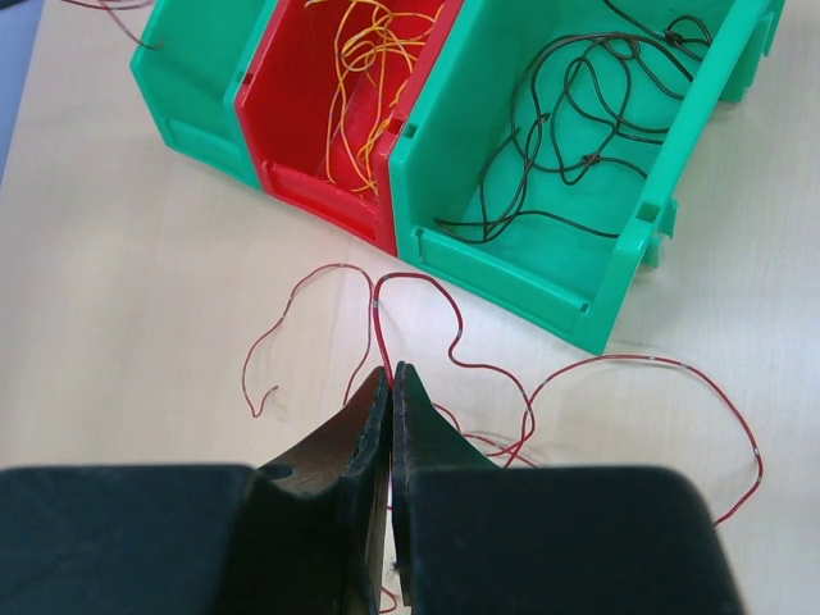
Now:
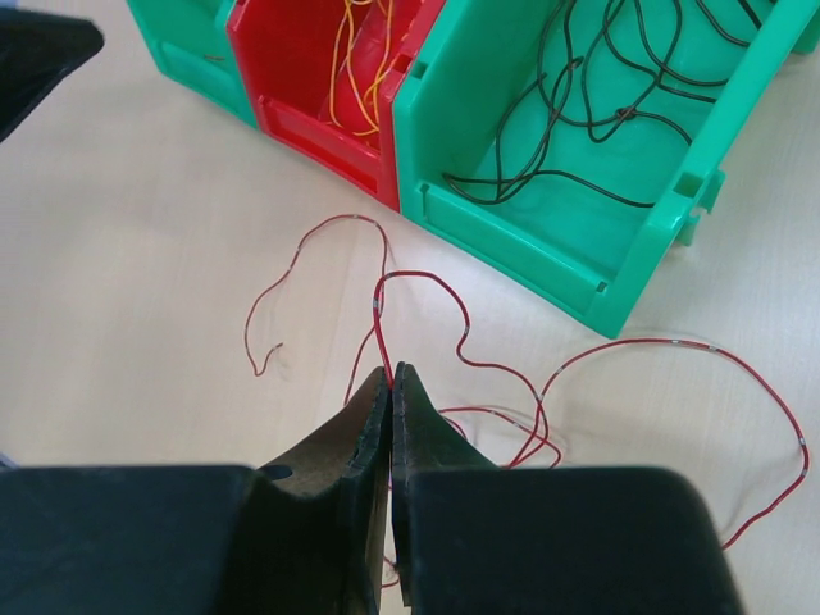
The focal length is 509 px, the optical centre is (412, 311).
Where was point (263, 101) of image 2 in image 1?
[266, 166]
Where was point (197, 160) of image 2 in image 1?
[202, 222]
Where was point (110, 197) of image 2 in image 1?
[117, 261]
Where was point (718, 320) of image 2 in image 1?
[690, 333]
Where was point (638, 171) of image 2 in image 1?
[606, 207]
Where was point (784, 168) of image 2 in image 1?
[730, 197]
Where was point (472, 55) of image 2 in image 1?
[454, 117]
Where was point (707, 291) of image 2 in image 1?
[678, 308]
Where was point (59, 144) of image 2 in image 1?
[66, 215]
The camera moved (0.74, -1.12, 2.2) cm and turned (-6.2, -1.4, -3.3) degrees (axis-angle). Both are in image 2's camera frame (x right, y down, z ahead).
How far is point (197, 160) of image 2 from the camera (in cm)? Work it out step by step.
Same point in image 1: (202, 222)
Lens distortion: small
Without the rotation = (202, 222) rotated by (6.2, 1.4, 3.3) degrees = (218, 153)
Shift in x = 218 - 197 = 21 px
Pixels from centre = 218 - 412 = -194 px
Depth = (focal length * move right - pixels from centre * move ahead) / shift = (509 * 0.74 - (-194) * 2.2) / 21 = (376.66 - (-426.8)) / 21 = 803.46 / 21 = 38.3 cm
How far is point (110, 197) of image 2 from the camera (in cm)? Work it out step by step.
Same point in image 1: (117, 261)
Lens distortion: small
Without the rotation = (117, 261) rotated by (6.2, 1.4, 3.3) degrees = (133, 189)
Shift in x = 133 - 110 = 23 px
Pixels from centre = 133 - 412 = -279 px
Depth = (focal length * move right - pixels from centre * move ahead) / shift = (509 * 0.74 - (-279) * 2.2) / 23 = (376.66 - (-613.8)) / 23 = 990.46 / 23 = 43.1 cm
